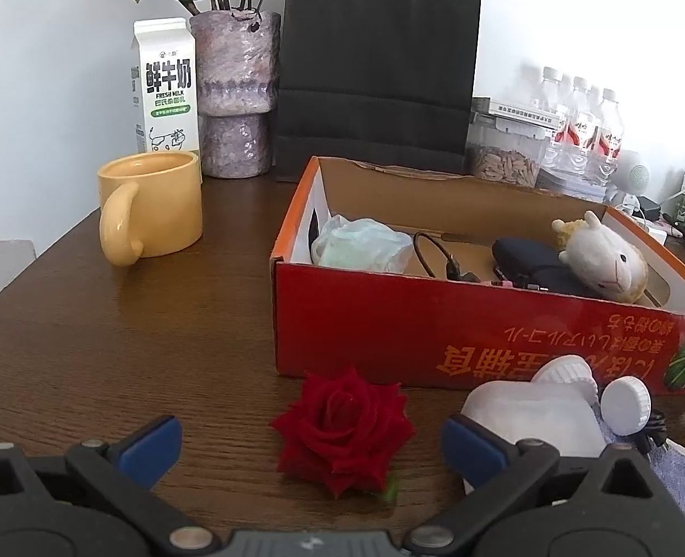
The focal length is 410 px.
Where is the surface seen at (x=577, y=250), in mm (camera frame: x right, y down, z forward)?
(177, -25, 272)

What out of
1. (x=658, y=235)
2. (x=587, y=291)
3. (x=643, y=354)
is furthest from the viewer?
(x=658, y=235)

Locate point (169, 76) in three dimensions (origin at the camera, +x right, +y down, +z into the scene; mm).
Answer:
(-206, -253, 430)

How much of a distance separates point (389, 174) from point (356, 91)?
0.605ft

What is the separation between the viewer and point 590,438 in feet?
0.455

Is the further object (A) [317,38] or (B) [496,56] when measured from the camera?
(B) [496,56]

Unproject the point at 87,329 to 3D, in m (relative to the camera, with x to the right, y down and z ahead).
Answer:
(-0.173, 0.032, 0.240)

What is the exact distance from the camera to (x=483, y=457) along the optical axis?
0.101 m

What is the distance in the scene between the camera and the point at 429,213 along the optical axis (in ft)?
1.324

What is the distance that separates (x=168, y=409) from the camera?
0.626ft

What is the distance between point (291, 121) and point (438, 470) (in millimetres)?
468

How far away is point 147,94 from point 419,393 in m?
0.449

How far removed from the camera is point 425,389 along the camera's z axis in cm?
21.9

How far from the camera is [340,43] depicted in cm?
47.0

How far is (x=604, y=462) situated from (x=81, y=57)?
813mm

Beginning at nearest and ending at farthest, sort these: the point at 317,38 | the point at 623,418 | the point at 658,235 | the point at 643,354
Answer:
the point at 623,418, the point at 643,354, the point at 317,38, the point at 658,235

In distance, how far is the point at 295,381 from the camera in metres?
0.219

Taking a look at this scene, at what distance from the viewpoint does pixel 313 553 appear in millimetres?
52

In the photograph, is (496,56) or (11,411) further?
(496,56)

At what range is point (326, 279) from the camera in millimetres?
185

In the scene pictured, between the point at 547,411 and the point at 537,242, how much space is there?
0.242 metres

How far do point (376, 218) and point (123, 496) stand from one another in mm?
369

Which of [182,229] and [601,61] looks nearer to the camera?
[182,229]
